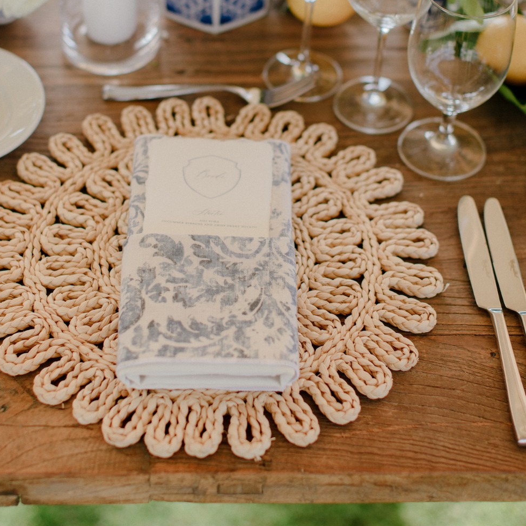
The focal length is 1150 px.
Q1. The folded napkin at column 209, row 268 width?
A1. About 132 mm across.

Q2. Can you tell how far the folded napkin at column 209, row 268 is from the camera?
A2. 876 mm.

